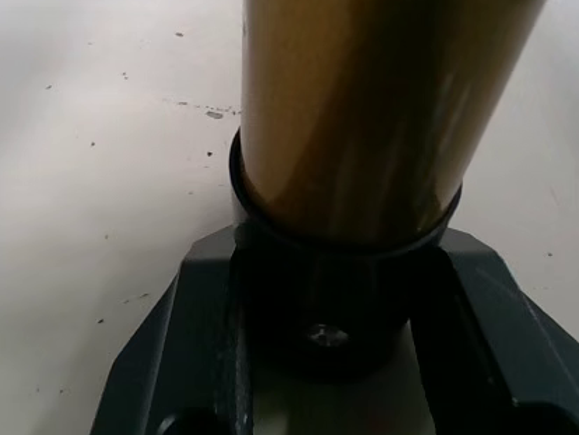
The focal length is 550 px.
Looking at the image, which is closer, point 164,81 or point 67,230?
point 67,230

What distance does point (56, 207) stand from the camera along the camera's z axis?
0.11 metres

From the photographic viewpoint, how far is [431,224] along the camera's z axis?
0.07m

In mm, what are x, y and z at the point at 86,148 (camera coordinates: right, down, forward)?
(-46, -15, 123)

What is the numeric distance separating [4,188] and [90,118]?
26mm

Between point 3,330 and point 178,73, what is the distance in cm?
7.7

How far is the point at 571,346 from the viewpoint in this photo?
2.59 inches

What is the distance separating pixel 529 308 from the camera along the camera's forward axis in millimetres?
68

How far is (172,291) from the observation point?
0.236ft

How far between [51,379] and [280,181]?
54 mm

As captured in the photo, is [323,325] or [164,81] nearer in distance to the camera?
[323,325]

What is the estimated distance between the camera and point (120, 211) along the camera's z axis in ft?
0.37

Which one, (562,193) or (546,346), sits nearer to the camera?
(546,346)

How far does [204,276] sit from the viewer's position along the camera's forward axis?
0.239 feet

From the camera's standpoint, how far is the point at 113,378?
0.211 ft

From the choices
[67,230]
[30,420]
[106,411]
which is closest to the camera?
[106,411]

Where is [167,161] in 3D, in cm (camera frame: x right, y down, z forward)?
(-2.7, -1.2, 12.1)

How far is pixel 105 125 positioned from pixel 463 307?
9.4cm

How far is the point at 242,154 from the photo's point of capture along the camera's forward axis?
72mm

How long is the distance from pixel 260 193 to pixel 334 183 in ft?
0.04

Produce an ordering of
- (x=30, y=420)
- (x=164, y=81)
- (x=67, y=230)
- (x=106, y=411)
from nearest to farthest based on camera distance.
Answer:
(x=106, y=411) < (x=30, y=420) < (x=67, y=230) < (x=164, y=81)

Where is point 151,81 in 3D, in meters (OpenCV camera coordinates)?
(-0.035, -0.035, 0.140)

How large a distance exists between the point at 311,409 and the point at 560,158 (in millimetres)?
83
